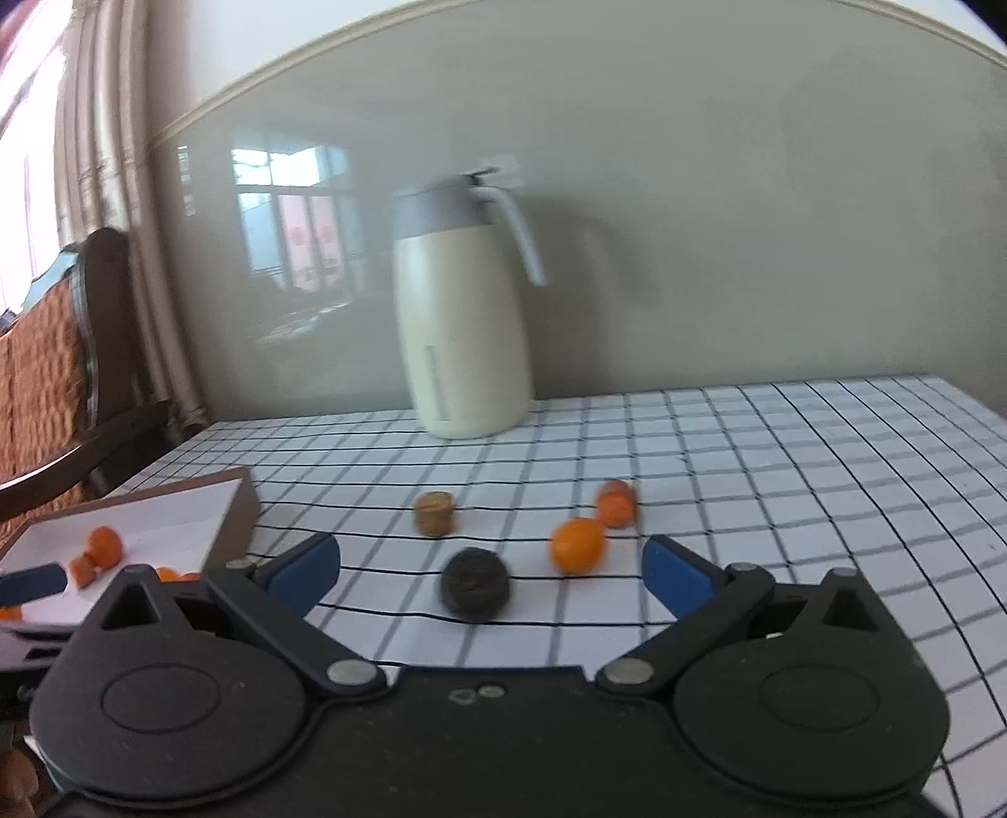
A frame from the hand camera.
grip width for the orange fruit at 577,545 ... 1.4 inches
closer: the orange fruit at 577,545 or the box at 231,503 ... The orange fruit
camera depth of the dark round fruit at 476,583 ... 9.7 inches
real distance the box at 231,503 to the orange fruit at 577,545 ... 10.4 inches
